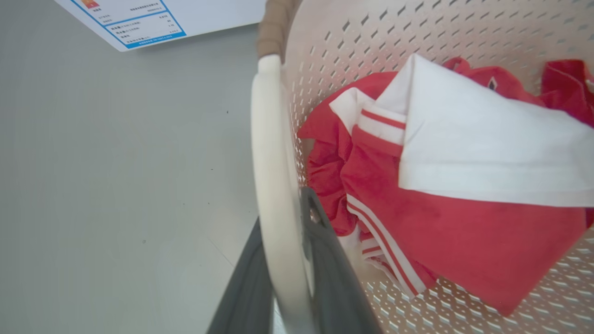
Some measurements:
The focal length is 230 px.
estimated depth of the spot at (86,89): 8.9 in
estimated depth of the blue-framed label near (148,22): 6.8 in
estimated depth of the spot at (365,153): 5.9 in
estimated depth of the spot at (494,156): 4.6 in
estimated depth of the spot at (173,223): 8.7 in
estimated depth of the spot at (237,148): 8.8 in
